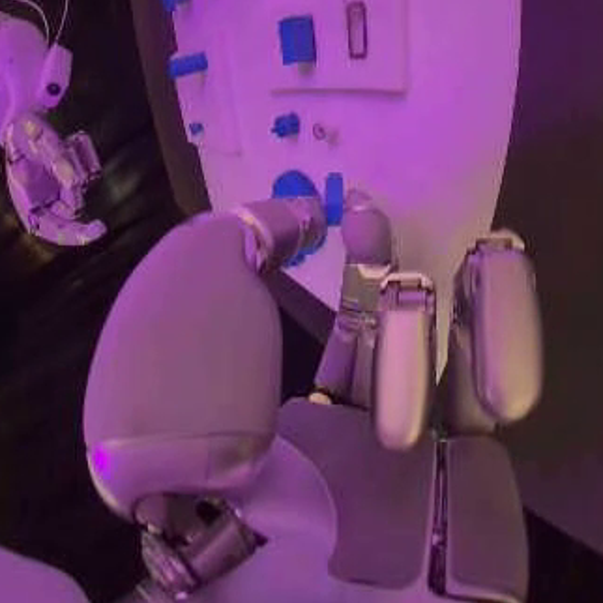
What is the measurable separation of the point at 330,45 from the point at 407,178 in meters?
0.075

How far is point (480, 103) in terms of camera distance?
0.257ft

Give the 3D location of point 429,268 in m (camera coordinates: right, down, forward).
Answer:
(0.079, -0.014, 0.144)

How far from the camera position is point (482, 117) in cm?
8.1

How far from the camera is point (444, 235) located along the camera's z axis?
0.410 feet

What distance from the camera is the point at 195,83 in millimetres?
240

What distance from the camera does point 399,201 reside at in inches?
5.41

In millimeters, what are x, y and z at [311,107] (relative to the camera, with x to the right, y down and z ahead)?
(7, -106, 151)

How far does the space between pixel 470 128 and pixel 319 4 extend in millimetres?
99

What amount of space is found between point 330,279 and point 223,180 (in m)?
0.202

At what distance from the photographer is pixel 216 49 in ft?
0.621

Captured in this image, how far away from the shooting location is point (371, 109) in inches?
4.72

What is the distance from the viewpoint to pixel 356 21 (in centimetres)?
9.2

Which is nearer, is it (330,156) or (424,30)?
(424,30)

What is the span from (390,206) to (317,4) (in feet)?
0.353

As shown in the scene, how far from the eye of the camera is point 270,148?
8.24 inches

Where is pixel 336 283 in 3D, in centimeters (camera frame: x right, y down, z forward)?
(3.1, -1.3, 22.4)

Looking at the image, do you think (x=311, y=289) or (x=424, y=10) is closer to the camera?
(x=424, y=10)

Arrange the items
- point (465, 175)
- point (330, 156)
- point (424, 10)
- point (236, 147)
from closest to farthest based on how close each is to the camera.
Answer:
point (424, 10)
point (465, 175)
point (330, 156)
point (236, 147)

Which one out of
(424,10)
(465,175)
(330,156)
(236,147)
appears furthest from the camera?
(236,147)

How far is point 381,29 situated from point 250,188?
8.25 inches

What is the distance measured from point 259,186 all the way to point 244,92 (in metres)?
0.081

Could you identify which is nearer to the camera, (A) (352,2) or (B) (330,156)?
(A) (352,2)
